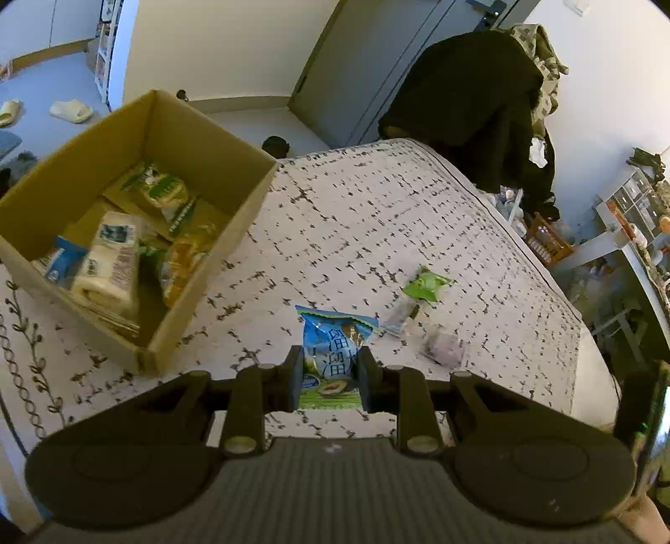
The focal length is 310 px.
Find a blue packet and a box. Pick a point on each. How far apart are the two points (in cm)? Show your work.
Blue packet: pixel (333, 337), depth: about 13.7 cm
Box: pixel (78, 203), depth: about 20.0 cm
Offset across the image: about 24.2 cm
Depth offset = 20.0 - 13.7 = 6.3 cm
Distance = sqrt(offset across the image^2 + depth offset^2) = sqrt(24.2^2 + 6.3^2) = 25.0 cm
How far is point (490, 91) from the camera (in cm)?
50.3
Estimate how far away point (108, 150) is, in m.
0.20
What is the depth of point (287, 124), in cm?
135.3
